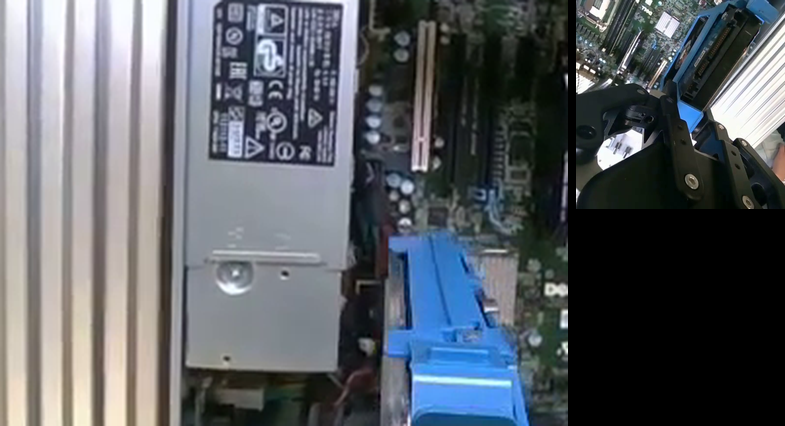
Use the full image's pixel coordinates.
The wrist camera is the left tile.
Q1. What distance is the grey box at <272, 101> from the camera at?
a) 94.7cm b) 17.9cm c) 31.2cm d) 54.3cm
A1. c)

Q2. What's the distance to the spot at pixel <141, 69> from the camera position?
a) 48.7cm b) 34.6cm c) 68.8cm
A2. a)

Q3. How much distance separates the camera from the disk at <440, 317>?
a) 16.0cm b) 8.1cm
A3. a)

Q4. Please determine how far apart the disk at <440, 317> and the spot at pixel <89, 14> are.
a) 38.4cm b) 61.5cm
A4. a)

Q5. The spot at pixel <23, 246> and the spot at pixel <266, 147>: which of them is farther from the lens?
a) the spot at pixel <266, 147> b) the spot at pixel <23, 246>
A5. b)

Q6. How far is the spot at pixel <89, 14> from where the picture was taken?
a) 22.1cm b) 48.5cm
A6. b)

Q7. How far is the spot at pixel <495, 199> from me, looking through this camera?
a) 162.5cm b) 85.9cm c) 24.0cm d) 45.5cm
A7. d)

